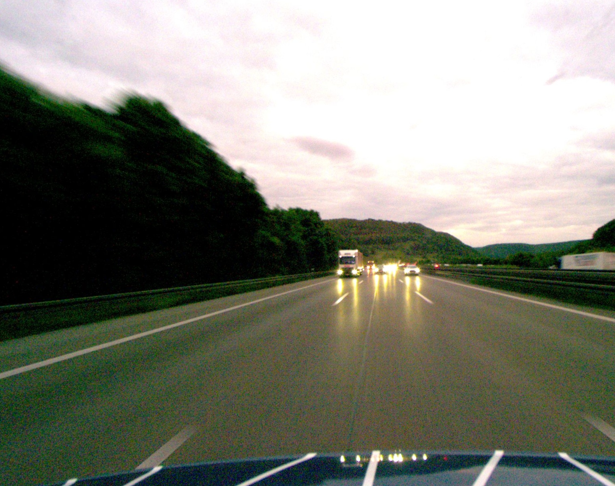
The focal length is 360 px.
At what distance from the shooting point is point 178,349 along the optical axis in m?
8.20

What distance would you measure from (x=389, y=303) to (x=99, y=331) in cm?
969

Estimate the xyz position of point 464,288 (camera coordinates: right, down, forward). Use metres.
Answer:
(9.68, 2.73, 20.88)

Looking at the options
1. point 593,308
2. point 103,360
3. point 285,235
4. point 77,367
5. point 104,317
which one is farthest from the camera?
point 285,235

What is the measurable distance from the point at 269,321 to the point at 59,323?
778cm

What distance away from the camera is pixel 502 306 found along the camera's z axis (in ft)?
39.2

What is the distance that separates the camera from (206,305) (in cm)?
1768

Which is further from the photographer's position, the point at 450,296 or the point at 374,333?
the point at 450,296

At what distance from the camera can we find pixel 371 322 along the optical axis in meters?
10.3

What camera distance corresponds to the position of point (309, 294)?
21732 millimetres

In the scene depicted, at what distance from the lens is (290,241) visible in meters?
54.5

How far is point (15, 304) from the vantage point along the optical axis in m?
15.2

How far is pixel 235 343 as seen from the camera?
8.47 m

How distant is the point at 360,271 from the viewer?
52.3 meters

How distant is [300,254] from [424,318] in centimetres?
4971

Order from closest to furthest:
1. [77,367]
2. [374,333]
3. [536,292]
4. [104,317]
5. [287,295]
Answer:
[77,367]
[374,333]
[104,317]
[536,292]
[287,295]

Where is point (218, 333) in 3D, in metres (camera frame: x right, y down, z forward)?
(-2.19, 2.34, 9.80)

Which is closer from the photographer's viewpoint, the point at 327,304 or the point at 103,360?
the point at 103,360

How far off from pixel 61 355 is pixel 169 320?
468 centimetres

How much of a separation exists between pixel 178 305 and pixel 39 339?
744 centimetres

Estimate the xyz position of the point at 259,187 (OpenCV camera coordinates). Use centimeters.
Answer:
(-404, -500, 3522)

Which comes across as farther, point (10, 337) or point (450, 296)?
point (450, 296)

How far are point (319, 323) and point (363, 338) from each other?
2.63 m
